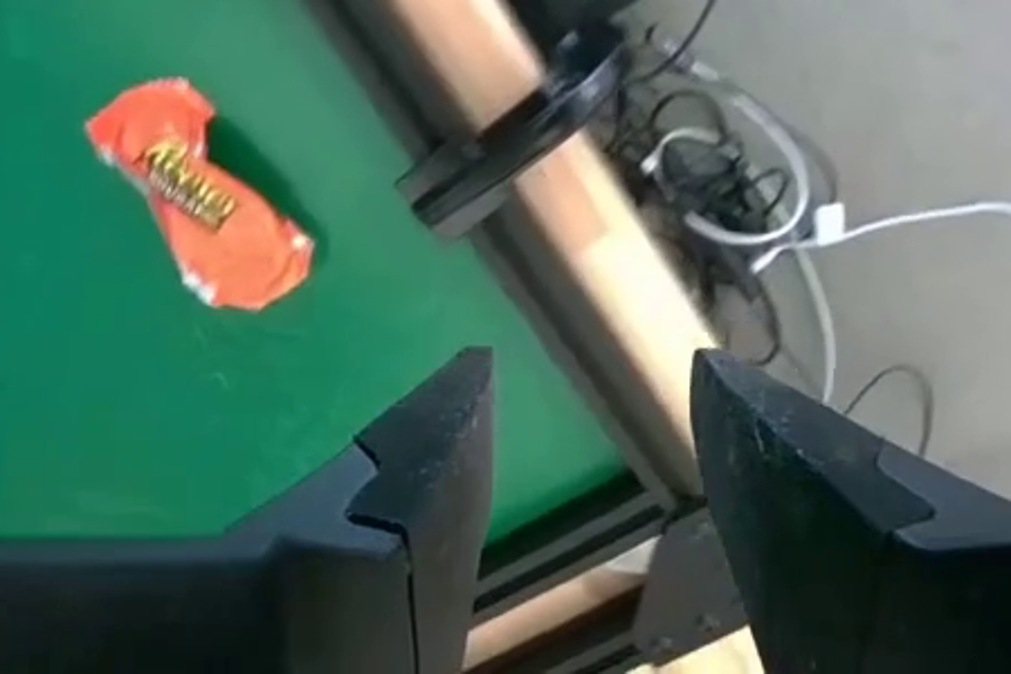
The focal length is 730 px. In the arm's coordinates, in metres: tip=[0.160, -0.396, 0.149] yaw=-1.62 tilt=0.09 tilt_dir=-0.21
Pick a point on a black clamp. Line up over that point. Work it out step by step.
Black clamp: at (452, 187)
Going straight down, the gripper lands at: (566, 211)
Gap right in the picture ≈ -0.035 m
Gap up in the picture ≈ 0.012 m
Picture right, in the arm's axes = (cos(yaw), sin(yaw)) = (cos(-1.62), sin(-1.62)) = (-0.049, -0.999)
Picture up, in the arm's axes = (-sin(yaw), cos(yaw)) = (0.999, -0.049)
Move = gap right * picture right + gap up * picture up = -0.035 * (-0.049, -0.999) + 0.012 * (0.999, -0.049) = (0.014, 0.034) m
Goal = tip + move = (0.160, -0.396) + (0.014, 0.034) = (0.174, -0.362) m
Distance to move = sqrt(0.014^2 + 0.034^2) = 0.037 m
Lined up already (within 0.02 m)? 0.037 >= 0.02, so no
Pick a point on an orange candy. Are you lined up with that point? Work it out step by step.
Orange candy: at (239, 246)
Going straight down, the gripper lands at: (566, 211)
Gap right in the picture ≈ -0.102 m
Gap up in the picture ≈ -0.008 m
Picture right, in the arm's axes = (cos(yaw), sin(yaw)) = (cos(-1.62), sin(-1.62)) = (-0.049, -0.999)
Picture up, in the arm's axes = (-sin(yaw), cos(yaw)) = (0.999, -0.049)
Move = gap right * picture right + gap up * picture up = -0.102 * (-0.049, -0.999) + (-0.008) * (0.999, -0.049) = (-0.003, 0.102) m
Goal = tip + move = (0.160, -0.396) + (-0.003, 0.102) = (0.157, -0.294) m
Distance to move = sqrt((-0.003)^2 + 0.102^2) = 0.102 m
Lined up (within 0.02 m)? 0.102 >= 0.02, so no
